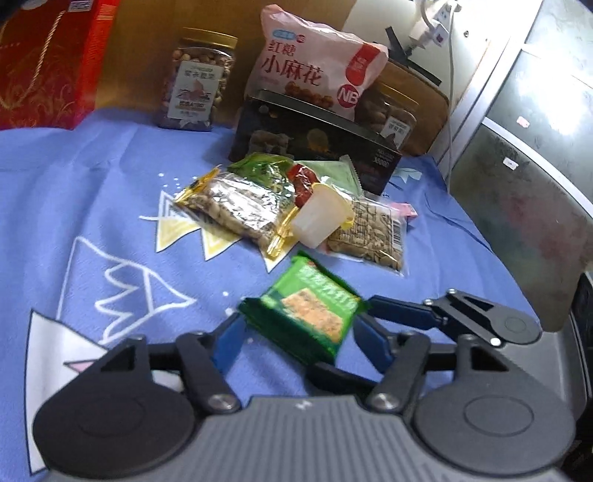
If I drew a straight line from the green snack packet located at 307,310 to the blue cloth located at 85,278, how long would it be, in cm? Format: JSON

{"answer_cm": 14}

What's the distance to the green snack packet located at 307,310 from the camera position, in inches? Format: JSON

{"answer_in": 6}

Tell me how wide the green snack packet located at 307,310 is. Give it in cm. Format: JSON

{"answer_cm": 5}

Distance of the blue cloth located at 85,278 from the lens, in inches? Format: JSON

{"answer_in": 5}

